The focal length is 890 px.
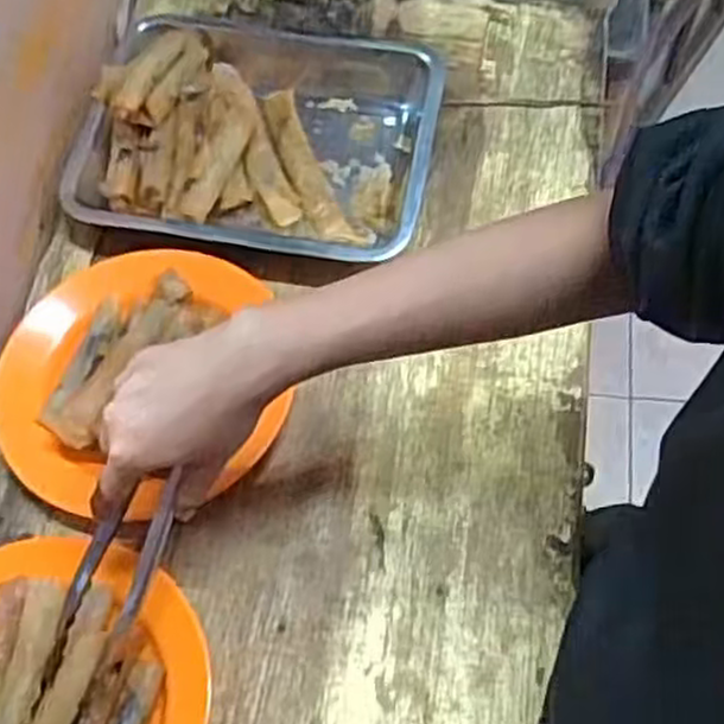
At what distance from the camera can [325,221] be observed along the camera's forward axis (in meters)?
0.73

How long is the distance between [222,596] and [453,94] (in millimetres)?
472

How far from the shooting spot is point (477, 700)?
22.13 inches

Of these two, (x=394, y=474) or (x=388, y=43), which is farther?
(x=388, y=43)

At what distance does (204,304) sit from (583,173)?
0.33 metres

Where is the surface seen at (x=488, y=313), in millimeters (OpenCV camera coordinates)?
(64, -24, 452)

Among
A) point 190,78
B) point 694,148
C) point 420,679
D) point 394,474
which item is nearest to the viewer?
point 694,148

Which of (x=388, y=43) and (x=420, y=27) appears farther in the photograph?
(x=420, y=27)

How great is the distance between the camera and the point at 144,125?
0.75 metres

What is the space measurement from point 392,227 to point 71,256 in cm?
25.8

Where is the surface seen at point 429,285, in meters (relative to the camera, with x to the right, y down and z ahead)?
(0.033, -0.038, 0.444)

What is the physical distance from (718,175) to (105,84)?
544mm

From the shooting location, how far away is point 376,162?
2.502 feet

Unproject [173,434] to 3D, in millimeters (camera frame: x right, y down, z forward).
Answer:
(-94, 37, 458)

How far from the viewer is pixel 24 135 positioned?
2.358 feet

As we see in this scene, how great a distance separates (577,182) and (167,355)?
42.0 cm

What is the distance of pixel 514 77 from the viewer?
31.52 inches

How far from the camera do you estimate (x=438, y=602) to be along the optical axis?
23.42 inches

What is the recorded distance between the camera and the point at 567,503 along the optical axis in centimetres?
61.8

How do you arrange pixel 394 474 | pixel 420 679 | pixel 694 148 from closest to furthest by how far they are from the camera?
pixel 694 148 → pixel 420 679 → pixel 394 474

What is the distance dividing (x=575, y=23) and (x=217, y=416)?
0.57 meters

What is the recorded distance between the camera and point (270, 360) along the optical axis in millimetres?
447
